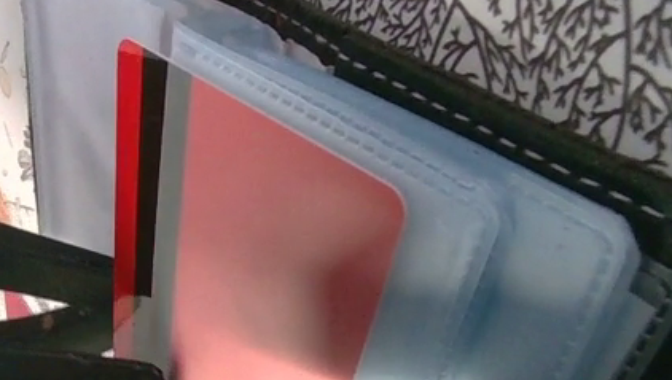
How far does point (69,337) sit from point (347,314) (cm)? Format: JSON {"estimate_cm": 8.0}
For this image, determine the depth of point (69,337). Give it in cm. Format: JSON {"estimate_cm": 14.0}
farther from camera: point (546,126) or point (228,244)? Format: JSON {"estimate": "point (228,244)"}
If I'm looking through this camera, how far away is point (344,93) (cm)? Format: JSON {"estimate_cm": 8.4}
Please report the distance between the lens and point (347,314). Give it in cm. Format: JSON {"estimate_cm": 8.8}
